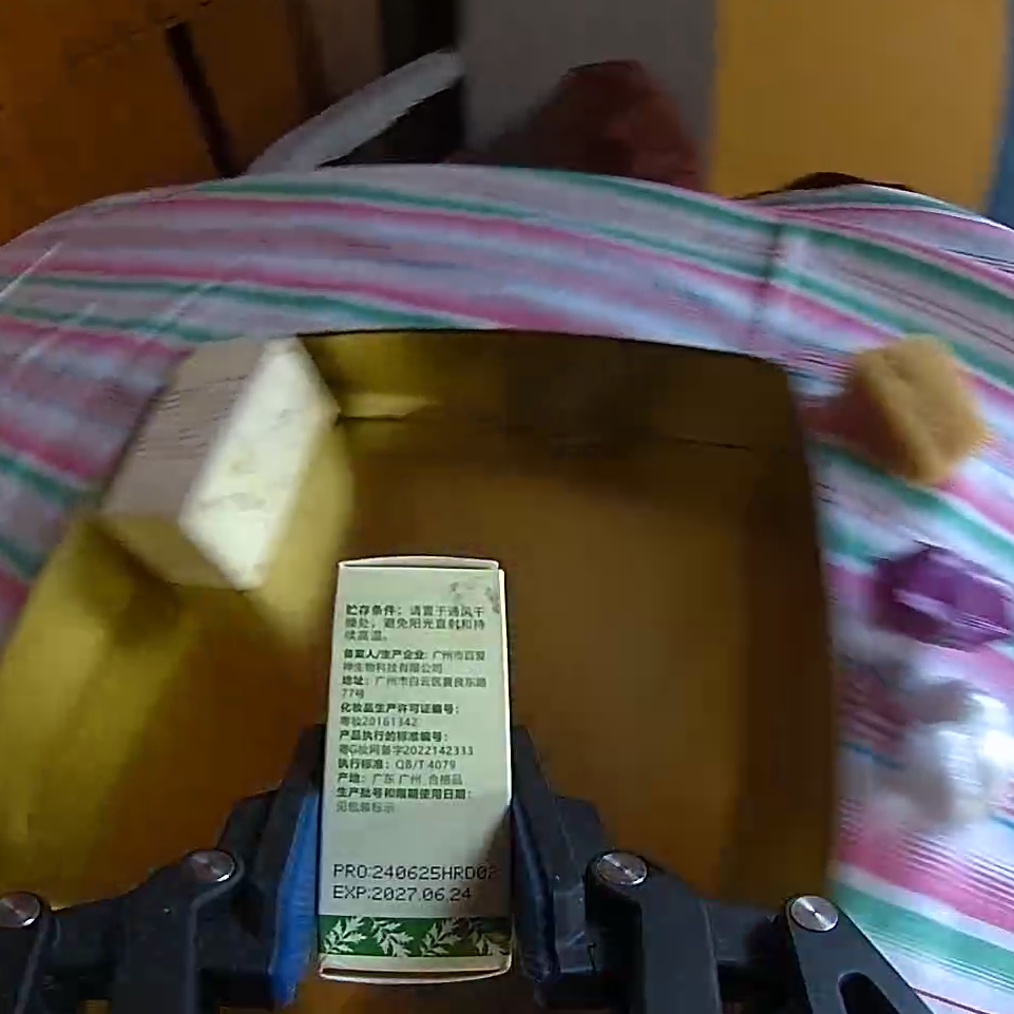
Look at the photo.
If a marble started at the brown block at x=918, y=421 and rolled straight toward the right edge of the photo, would it cross the photo's centre line? Answer: no
Would cropping away the right half of this picture keep the brown block at x=918, y=421 in view? Answer: no
